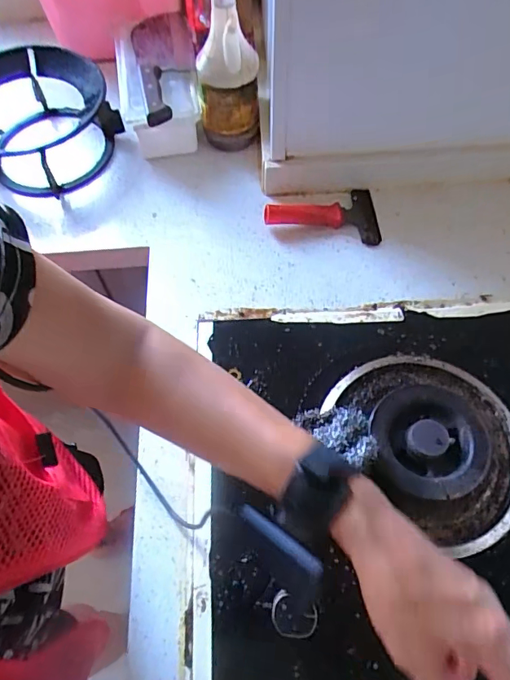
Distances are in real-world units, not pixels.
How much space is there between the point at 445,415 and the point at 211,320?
295 millimetres

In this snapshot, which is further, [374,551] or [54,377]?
[54,377]

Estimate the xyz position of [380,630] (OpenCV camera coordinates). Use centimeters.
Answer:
(7.3, 16.9, 26.8)

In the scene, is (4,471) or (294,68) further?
(294,68)

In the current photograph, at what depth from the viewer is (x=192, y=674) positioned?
16.49 inches

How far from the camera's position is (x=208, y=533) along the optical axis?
466mm

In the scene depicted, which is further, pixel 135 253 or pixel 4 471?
pixel 135 253

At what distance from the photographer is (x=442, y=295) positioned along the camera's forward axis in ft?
2.012

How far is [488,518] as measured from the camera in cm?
47.4

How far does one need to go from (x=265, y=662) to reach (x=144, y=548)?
15.8 centimetres

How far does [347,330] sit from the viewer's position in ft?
1.914

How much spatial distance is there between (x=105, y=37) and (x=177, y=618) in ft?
2.732

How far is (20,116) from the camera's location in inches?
30.69

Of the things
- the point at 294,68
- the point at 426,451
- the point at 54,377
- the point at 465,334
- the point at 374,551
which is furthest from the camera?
the point at 294,68

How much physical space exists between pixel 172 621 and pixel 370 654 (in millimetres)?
187

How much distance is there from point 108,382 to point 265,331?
0.302m

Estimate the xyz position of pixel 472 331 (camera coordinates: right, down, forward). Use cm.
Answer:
(26.3, -0.9, 57.7)

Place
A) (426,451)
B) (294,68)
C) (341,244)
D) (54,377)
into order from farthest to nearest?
(294,68) > (341,244) > (426,451) > (54,377)

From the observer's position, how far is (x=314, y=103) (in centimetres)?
88.0

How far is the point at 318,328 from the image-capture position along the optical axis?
0.585 metres

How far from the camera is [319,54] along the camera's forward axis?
2.313 ft

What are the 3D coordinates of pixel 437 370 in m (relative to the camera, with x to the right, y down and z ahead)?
(0.213, 0.036, 0.553)

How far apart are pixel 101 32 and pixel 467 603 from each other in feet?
2.929
